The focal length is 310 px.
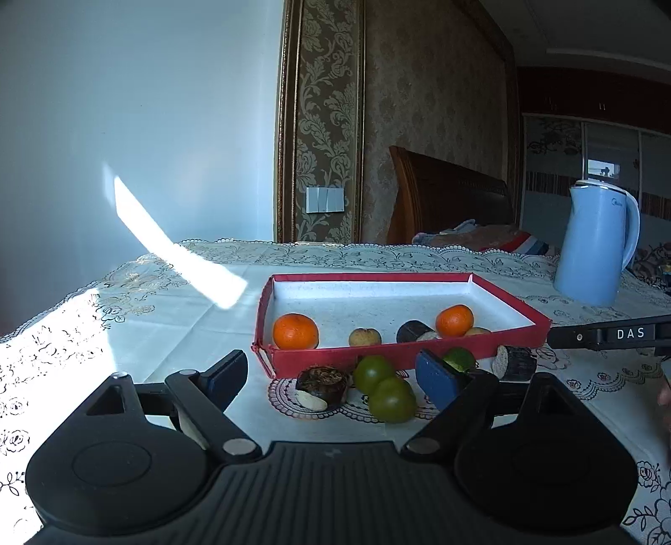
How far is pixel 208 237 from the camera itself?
0.924 metres

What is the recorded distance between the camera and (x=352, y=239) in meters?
1.242

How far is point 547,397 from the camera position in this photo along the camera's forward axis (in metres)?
0.075

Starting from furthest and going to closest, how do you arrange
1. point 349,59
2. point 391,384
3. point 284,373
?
1. point 349,59
2. point 284,373
3. point 391,384

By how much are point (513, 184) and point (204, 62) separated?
3.014 m

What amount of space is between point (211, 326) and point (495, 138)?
2.789 metres

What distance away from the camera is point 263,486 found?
0.047m

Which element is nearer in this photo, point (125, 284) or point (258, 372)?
point (258, 372)

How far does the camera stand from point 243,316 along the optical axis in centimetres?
37.1

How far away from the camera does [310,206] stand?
1064 millimetres

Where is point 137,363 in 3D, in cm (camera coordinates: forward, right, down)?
(25.0, -18.5, 8.1)

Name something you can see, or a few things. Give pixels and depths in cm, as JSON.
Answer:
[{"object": "light blue kettle", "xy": [596, 247], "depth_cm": 42.3}, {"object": "red-walled tray", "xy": [398, 356], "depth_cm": 26.2}]

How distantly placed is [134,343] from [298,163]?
2.762ft

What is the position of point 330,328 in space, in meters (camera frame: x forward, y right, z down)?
(0.350, -0.002, 0.056)

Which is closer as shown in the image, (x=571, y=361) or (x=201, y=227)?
(x=571, y=361)

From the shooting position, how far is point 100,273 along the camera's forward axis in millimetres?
720

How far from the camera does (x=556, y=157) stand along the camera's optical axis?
2769 mm

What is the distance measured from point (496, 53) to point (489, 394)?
3.273 metres
